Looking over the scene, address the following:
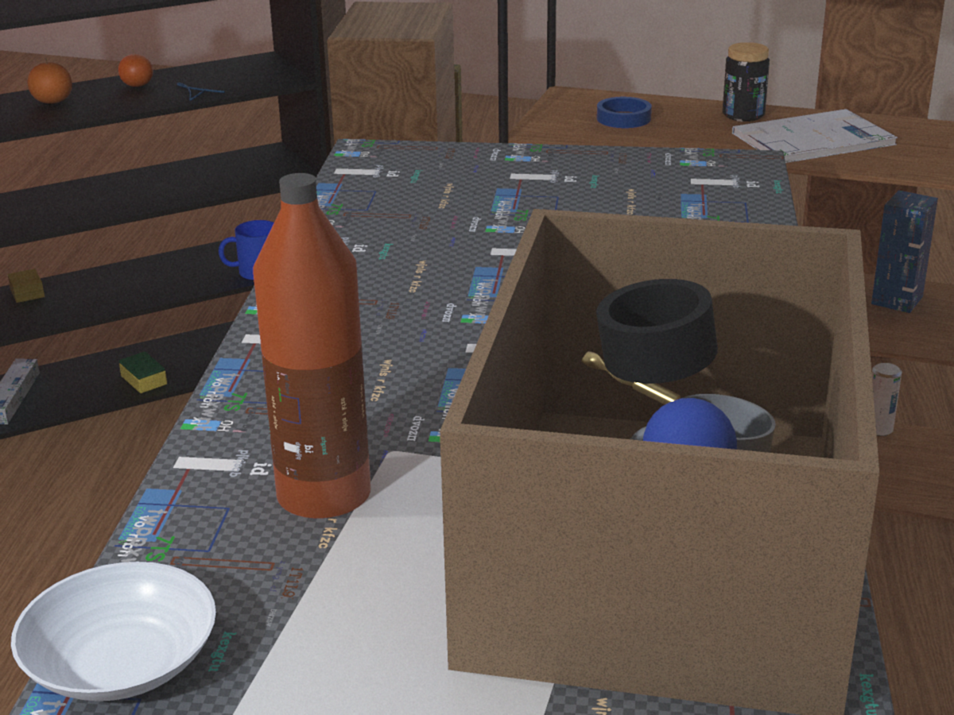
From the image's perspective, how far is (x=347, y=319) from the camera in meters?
1.20

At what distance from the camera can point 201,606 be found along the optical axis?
1131mm

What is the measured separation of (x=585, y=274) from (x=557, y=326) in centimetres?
6.4

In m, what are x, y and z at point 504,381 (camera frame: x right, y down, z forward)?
(0.023, 0.020, 1.175)

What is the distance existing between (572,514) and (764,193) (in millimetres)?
1029

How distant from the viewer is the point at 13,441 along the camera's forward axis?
8.921ft

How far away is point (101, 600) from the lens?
1.16m

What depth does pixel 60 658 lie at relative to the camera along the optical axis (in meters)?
1.11

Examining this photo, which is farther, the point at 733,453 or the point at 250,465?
the point at 250,465

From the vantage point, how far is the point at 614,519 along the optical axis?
1.00 metres

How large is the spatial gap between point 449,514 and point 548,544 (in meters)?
0.07

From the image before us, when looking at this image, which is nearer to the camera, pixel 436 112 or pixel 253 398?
pixel 253 398

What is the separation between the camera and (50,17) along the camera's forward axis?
2.42 m

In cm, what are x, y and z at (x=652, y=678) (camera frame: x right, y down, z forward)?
(13.2, 24.2, 106.5)

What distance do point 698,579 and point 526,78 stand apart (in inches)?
138.90

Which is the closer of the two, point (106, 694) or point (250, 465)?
point (106, 694)

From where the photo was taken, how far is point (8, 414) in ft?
9.03
